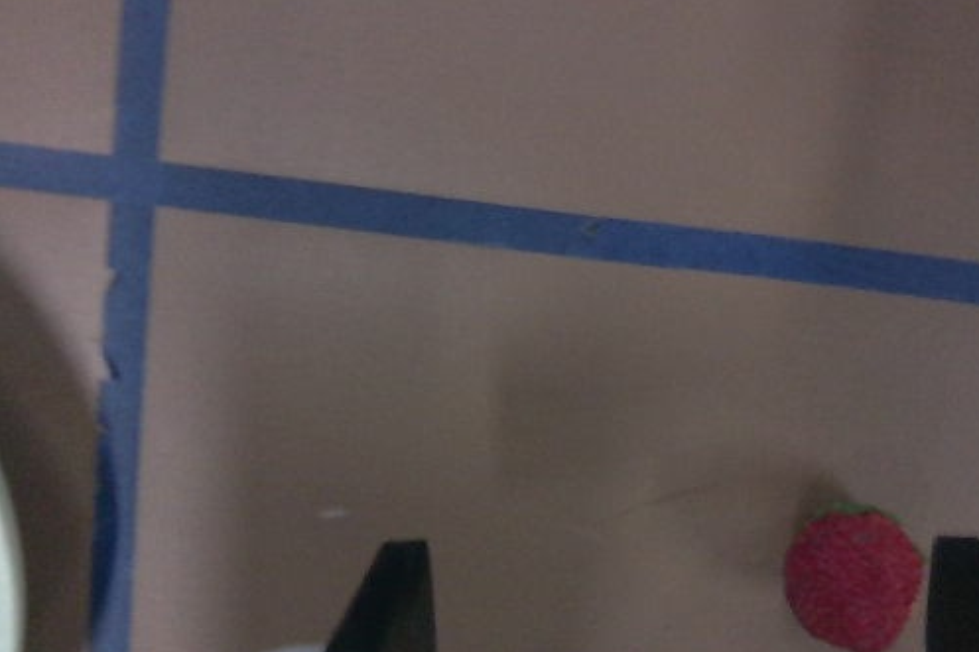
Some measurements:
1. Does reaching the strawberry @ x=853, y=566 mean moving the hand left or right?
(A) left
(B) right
(B)
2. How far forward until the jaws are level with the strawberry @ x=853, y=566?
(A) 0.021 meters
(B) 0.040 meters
(B)
